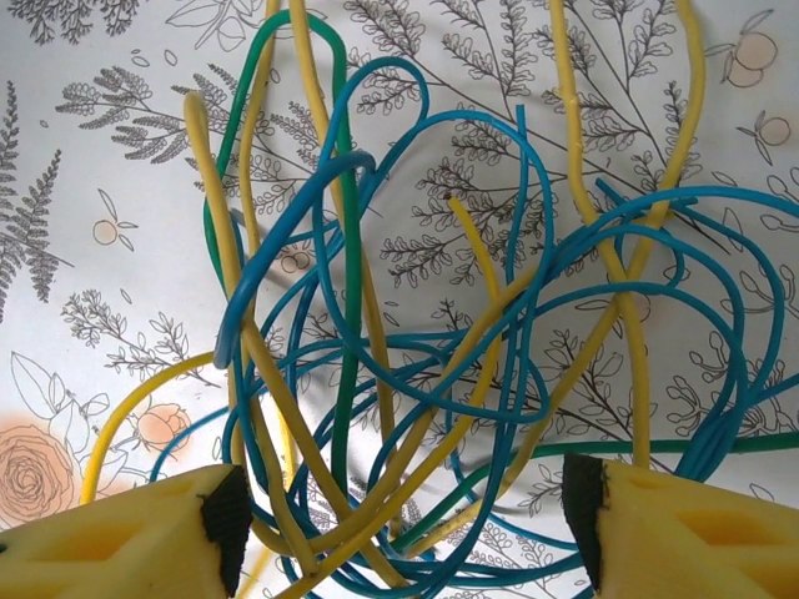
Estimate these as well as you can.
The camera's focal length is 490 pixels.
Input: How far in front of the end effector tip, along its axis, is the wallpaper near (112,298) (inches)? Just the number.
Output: 2.8
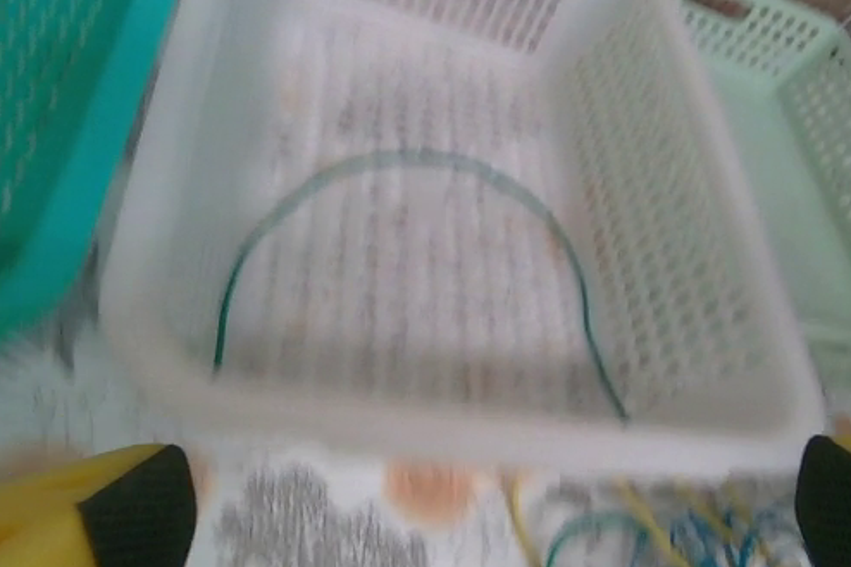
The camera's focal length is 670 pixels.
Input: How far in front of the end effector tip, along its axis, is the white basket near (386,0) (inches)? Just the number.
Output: 15.5
